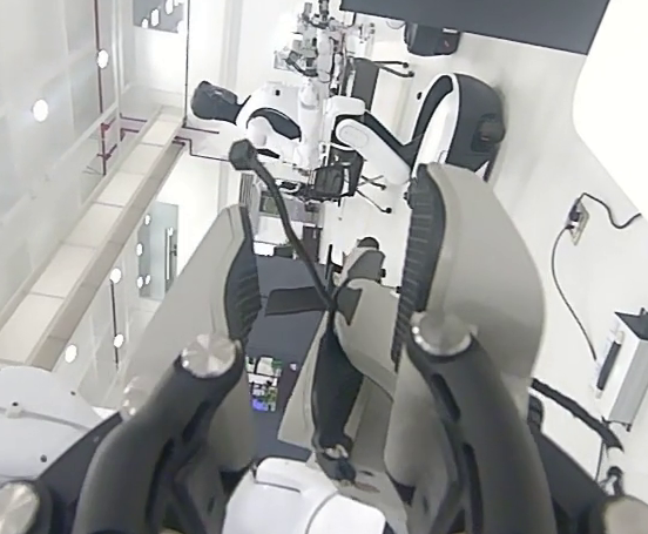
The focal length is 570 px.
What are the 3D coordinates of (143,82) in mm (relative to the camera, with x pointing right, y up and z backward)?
(-2257, 2404, -7033)

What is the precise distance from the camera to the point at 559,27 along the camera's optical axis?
5.034ft

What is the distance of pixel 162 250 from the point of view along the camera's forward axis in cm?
690.0

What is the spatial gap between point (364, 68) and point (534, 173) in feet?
8.991

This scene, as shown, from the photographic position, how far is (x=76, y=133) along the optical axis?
6.570 m

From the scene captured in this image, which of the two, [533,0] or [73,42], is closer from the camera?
[533,0]

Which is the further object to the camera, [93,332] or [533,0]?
[93,332]

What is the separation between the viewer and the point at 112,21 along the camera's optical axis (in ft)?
21.460

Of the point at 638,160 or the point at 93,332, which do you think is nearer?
the point at 638,160

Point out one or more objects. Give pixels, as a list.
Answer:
- zip tie [295,240]

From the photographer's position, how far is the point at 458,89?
2.686 m

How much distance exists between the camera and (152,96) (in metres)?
7.120

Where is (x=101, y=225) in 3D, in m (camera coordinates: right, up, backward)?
(-2.526, 0.489, -6.472)

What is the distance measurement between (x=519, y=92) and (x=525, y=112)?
159 millimetres

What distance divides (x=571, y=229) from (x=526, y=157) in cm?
57.6

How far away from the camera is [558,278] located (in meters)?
2.094

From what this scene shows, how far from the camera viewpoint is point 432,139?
9.577ft

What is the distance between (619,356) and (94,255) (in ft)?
19.025
